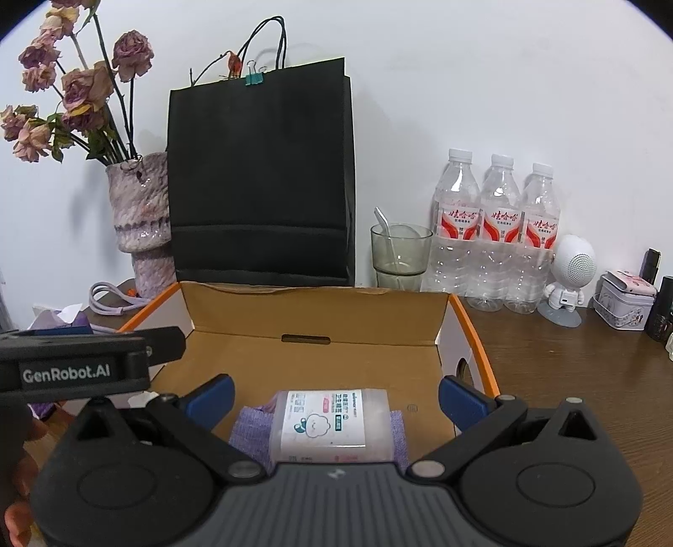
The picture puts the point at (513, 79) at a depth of three hundred fifteen millimetres.
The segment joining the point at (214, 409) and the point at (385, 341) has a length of two hundred seventy-three millimetres.
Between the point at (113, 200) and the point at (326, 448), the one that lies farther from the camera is the point at (113, 200).
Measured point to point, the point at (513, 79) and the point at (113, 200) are six hundred thirty-six millimetres apart.
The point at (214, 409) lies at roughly one hundred eight millimetres from the camera.
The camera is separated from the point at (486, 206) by three hundred seventy-five millimetres.
